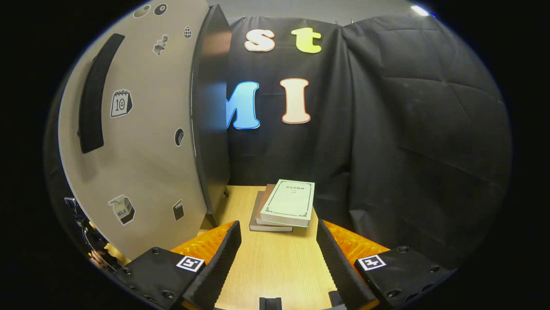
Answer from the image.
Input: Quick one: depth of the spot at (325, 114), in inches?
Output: 31.0 inches or so.
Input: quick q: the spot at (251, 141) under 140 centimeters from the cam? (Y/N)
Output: Y.
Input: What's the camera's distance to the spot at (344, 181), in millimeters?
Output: Depth: 807 millimeters.
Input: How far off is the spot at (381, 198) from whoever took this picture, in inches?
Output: The depth is 24.5 inches.
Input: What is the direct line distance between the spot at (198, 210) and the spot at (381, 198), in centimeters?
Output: Roughly 80.4 centimeters.
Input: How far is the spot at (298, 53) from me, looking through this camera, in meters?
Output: 0.721 meters or so.
